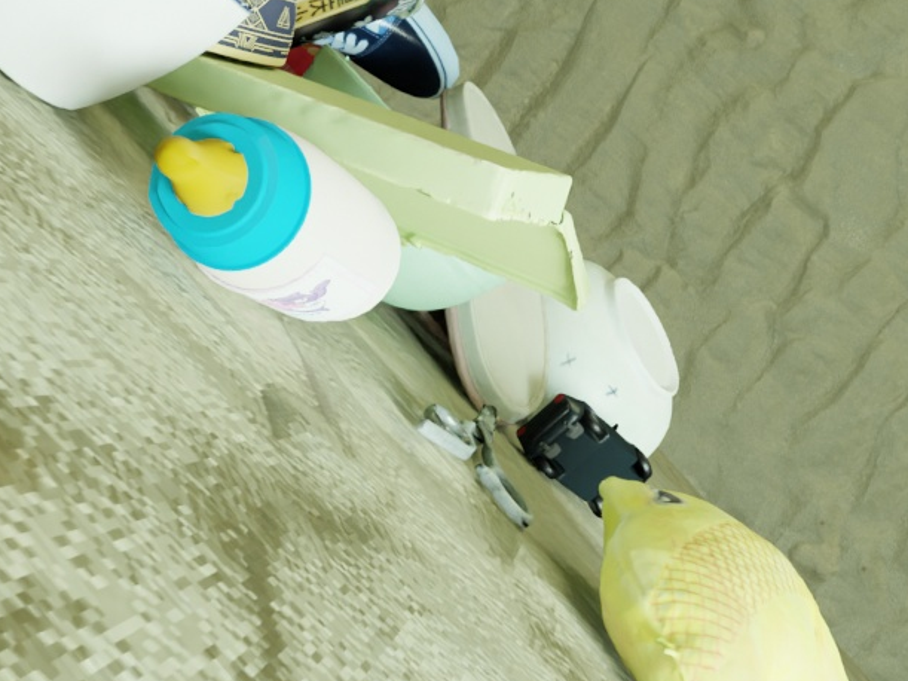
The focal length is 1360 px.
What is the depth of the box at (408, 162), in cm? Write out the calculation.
Edges: (150, 86), (582, 302)
True span parallel to the image plane ≈ 18.8 cm
Apparent span = √((582 - 150)² + (302 - 86)²) = 483 px
Distance = focal length × true span / apparent span = 1360 × 18.8 / 483 = 52.9 cm
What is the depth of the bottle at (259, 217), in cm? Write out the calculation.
Edges: (156, 149), (393, 284)
True span parallel to the image plane ≈ 8.3 cm
Apparent span = √((393 - 156)² + (284 - 149)²) = 273 px
Distance = focal length × true span / apparent span = 1360 × 8.3 / 273 = 41.3 cm
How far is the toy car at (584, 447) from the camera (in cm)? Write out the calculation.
Edges: (549, 401), (643, 482)
True span parallel to the image plane ≈ 7.0 cm
Apparent span = √((643 - 549)² + (482 - 401)²) = 124 px
Distance = focal length × true span / apparent span = 1360 × 7.0 / 124 = 76.8 cm
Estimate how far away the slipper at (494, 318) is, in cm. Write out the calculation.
Edges: (451, 90), (511, 422)
True span parallel to the image plane ≈ 20.3 cm
Apparent span = √((511 - 451)² + (422 - 90)²) = 337 px
Distance = focal length × true span / apparent span = 1360 × 20.3 / 337 = 81.9 cm
